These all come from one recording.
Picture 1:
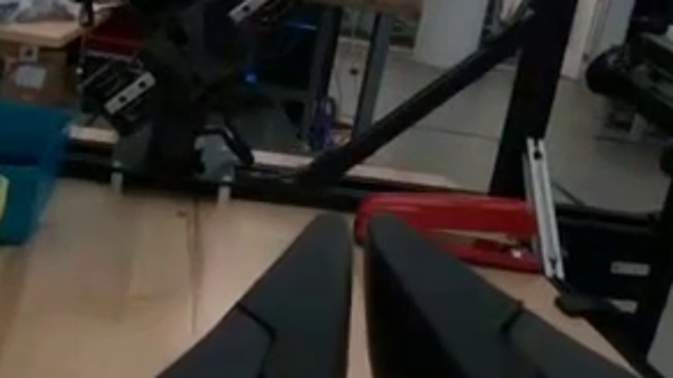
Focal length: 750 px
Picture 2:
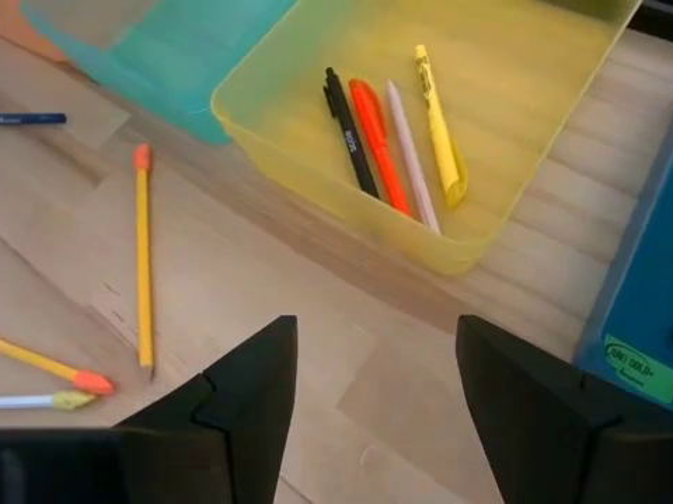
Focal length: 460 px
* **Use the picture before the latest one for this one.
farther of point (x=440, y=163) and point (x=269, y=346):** Point (x=440, y=163).
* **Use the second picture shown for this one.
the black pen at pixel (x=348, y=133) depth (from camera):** 32.2 cm.
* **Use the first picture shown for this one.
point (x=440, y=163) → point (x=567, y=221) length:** 322.0 cm.
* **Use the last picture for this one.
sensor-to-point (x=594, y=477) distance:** 6.0 cm.
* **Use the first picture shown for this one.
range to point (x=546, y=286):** 71.5 cm.
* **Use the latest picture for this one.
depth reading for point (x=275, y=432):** 8.0 cm.
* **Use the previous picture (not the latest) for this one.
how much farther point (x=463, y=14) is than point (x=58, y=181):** 453.1 cm.
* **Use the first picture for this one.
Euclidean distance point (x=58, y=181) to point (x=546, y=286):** 47.5 cm.
